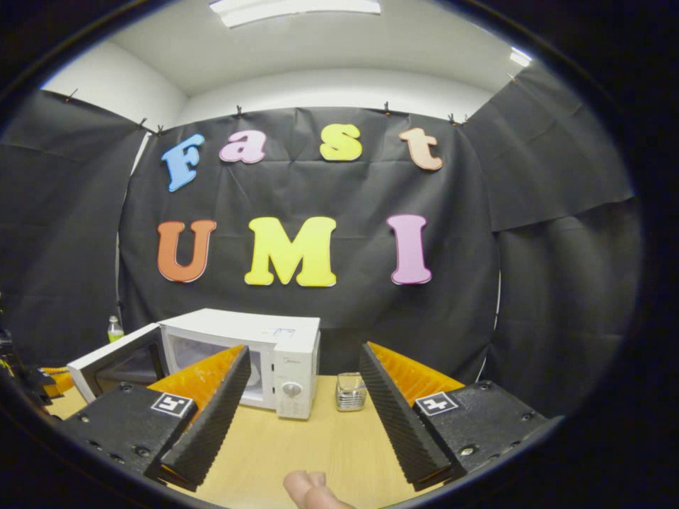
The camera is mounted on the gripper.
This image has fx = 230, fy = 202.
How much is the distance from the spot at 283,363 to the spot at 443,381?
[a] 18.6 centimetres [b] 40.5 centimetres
[b] 40.5 centimetres
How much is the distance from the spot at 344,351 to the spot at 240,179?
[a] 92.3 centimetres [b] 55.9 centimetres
[a] 92.3 centimetres
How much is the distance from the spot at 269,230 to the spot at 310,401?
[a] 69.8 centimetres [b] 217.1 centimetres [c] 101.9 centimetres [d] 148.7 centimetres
[a] 69.8 centimetres
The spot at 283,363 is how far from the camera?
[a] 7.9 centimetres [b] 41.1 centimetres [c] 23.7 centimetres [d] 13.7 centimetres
[b] 41.1 centimetres
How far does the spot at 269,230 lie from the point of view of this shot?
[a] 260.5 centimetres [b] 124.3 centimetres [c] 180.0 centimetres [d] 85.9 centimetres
[d] 85.9 centimetres
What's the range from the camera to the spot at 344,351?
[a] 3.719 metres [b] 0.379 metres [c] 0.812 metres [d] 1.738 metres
[c] 0.812 metres
